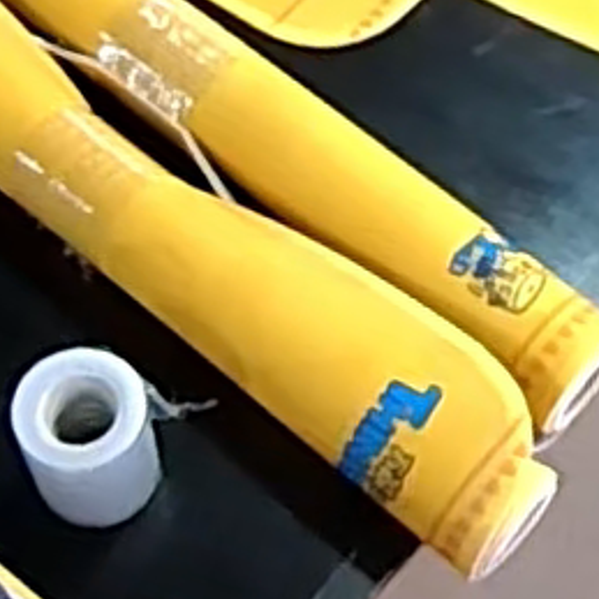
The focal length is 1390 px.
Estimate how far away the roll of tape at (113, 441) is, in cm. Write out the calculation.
Edges: (134, 367), (44, 503)
Actual span ≈ 6.9 cm
Apparent span = sqrt((134 - 44)^2 + (503 - 367)^2) = 163 px
Depth = focal length * actual span / apparent span = 1390 * 6.9 / 163 = 58.8 cm
